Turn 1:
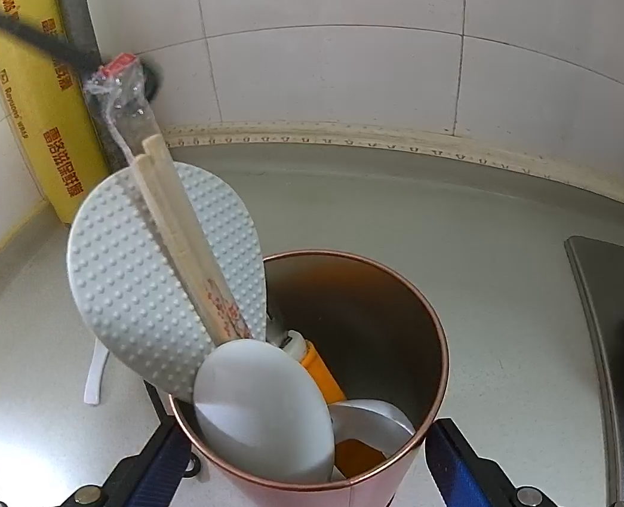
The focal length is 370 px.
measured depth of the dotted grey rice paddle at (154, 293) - 0.088 metres
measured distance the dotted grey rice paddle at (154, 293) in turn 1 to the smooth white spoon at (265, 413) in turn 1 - 0.045 metres
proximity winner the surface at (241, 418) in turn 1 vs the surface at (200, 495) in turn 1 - the surface at (241, 418) in turn 1
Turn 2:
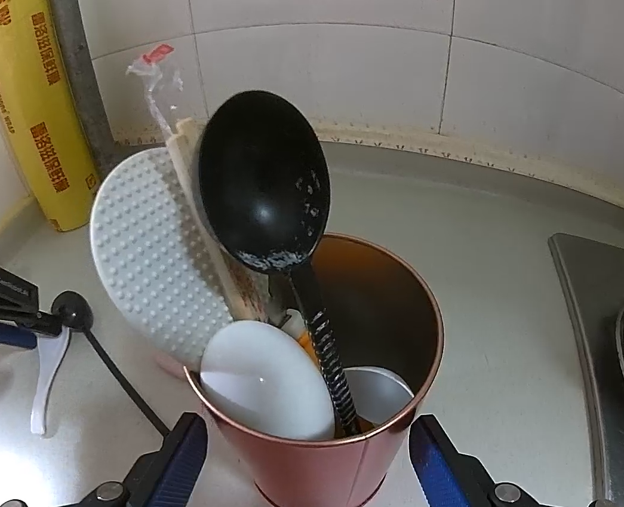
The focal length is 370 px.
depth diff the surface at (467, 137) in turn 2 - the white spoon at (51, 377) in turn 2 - 0.177 metres
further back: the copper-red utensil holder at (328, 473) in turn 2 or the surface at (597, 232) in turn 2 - the surface at (597, 232) in turn 2
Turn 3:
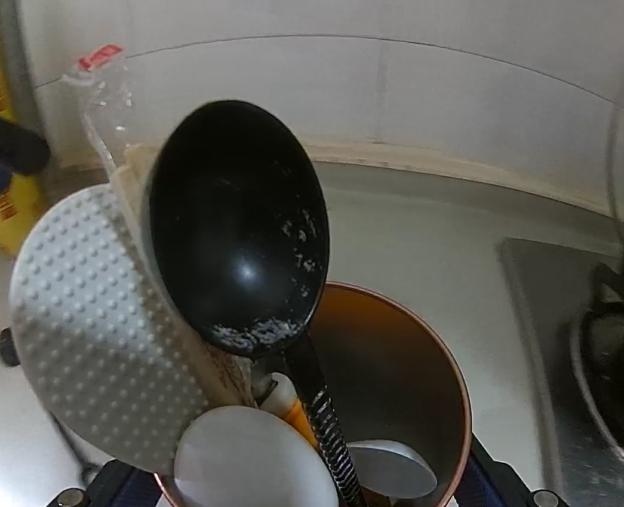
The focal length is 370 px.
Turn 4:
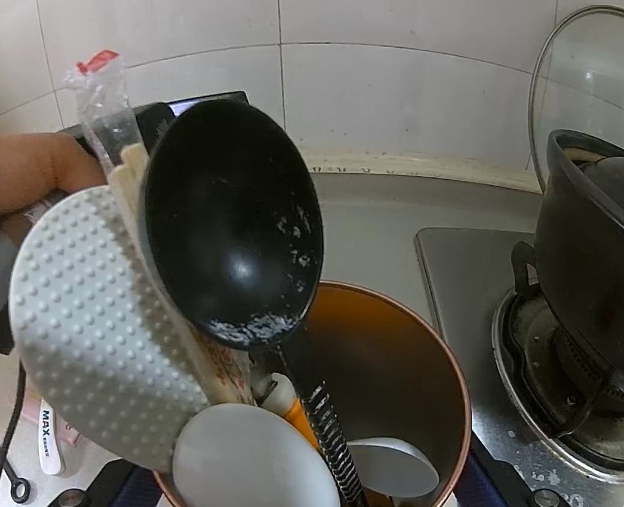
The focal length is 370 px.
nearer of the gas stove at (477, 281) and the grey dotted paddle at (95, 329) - the grey dotted paddle
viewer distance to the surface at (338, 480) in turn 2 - 0.134 metres
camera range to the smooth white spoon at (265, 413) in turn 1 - 0.095 metres
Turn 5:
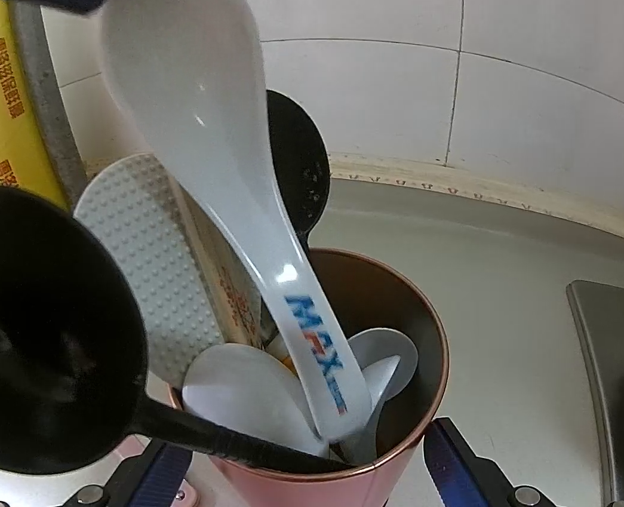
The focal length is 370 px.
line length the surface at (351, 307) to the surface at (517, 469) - 0.180 metres
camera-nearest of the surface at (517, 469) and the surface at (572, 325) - the surface at (517, 469)
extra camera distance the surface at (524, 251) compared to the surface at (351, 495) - 0.263 metres
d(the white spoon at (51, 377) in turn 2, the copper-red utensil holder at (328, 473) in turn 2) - 0.289 metres
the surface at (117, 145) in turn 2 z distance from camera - 0.522 metres
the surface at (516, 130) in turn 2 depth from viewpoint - 0.418 metres
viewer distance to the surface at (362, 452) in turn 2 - 0.118 metres
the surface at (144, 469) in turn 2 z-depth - 0.076 metres
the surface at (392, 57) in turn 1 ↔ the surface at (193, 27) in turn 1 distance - 0.248 metres
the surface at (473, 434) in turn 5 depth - 0.225 metres
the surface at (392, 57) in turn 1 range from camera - 0.380 metres
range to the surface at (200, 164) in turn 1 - 0.506 metres
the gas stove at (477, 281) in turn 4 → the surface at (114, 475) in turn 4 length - 0.314 metres
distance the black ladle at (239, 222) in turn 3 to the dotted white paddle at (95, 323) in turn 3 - 0.040 metres
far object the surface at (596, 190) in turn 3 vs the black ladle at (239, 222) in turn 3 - the surface at (596, 190) in turn 3
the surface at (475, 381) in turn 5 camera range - 0.258 metres
